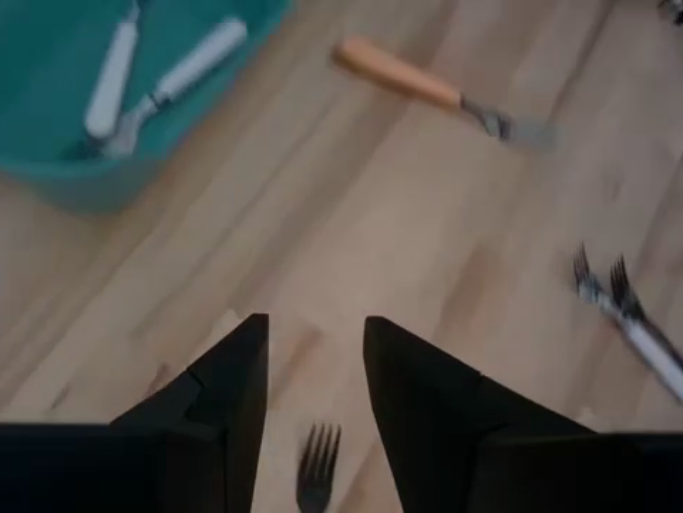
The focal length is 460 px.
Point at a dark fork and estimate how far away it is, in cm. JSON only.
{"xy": [319, 453], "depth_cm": 30.2}
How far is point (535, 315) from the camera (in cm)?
36.5
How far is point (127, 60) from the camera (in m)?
0.312
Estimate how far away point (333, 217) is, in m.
0.337
